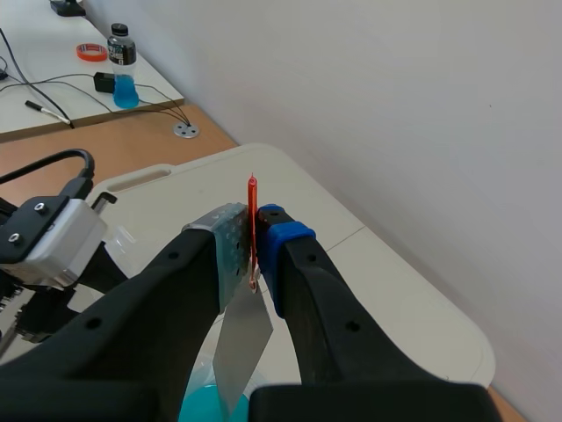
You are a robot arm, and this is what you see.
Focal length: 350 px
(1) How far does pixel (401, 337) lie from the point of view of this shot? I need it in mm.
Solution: Roughly 477 mm.
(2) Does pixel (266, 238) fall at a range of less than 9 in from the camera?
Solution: yep
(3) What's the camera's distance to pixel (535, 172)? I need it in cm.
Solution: Estimated at 51.6 cm.
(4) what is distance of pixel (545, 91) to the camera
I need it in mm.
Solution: About 472 mm from the camera.
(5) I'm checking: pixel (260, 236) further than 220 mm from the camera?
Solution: nope
